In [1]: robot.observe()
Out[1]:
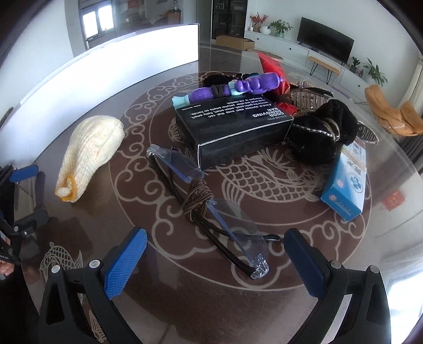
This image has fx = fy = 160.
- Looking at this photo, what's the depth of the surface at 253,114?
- about 5.1 in
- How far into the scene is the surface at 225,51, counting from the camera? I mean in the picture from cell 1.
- about 14.4 in
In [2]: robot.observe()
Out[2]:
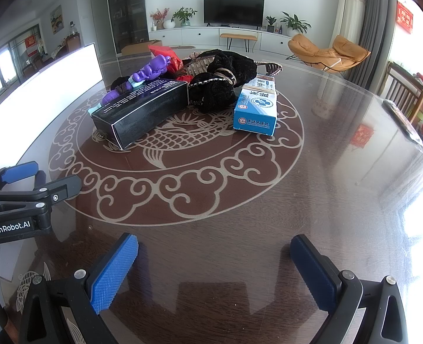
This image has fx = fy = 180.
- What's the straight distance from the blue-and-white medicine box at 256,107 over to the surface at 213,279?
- about 5.7 in
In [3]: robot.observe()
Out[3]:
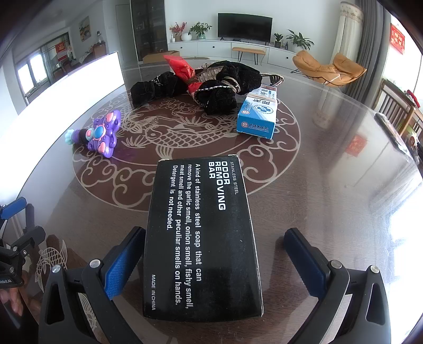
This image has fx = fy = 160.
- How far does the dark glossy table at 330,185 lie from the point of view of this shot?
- about 5.5 in
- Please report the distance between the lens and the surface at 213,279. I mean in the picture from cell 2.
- about 3.7 in
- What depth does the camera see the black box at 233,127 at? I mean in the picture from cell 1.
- about 4.7 in
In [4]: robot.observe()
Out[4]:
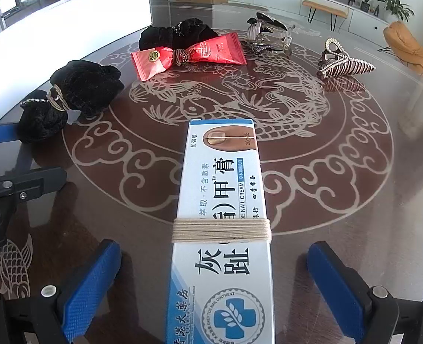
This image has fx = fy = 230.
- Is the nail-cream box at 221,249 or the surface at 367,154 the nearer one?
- the nail-cream box at 221,249
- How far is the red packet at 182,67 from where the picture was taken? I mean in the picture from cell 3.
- about 8.3 in
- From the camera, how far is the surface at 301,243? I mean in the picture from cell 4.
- about 4.6 in
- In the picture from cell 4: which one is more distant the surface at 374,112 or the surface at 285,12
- the surface at 285,12
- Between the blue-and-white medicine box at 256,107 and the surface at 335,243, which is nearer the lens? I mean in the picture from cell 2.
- the surface at 335,243
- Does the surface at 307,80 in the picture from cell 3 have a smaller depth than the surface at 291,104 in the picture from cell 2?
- no
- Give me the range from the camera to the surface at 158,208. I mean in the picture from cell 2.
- about 4.8 in
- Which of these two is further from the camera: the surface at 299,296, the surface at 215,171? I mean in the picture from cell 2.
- the surface at 215,171
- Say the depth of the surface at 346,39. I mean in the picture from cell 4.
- about 14.2 in
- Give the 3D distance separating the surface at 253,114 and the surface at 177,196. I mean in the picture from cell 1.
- about 3.7 in
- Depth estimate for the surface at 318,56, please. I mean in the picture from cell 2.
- about 45.7 in
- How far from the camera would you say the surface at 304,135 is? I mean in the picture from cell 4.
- about 6.6 in
